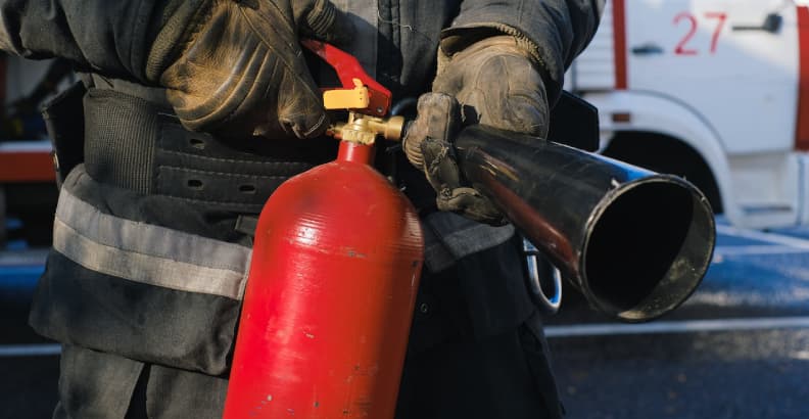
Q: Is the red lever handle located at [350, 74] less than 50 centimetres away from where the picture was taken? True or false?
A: false
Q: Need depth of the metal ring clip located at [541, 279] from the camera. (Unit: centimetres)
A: 123.6
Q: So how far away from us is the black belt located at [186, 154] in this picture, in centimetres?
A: 105.3
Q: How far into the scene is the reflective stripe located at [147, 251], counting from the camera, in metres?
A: 1.021
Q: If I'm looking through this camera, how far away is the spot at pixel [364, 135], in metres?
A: 0.974
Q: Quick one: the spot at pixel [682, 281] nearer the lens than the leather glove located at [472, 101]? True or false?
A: true
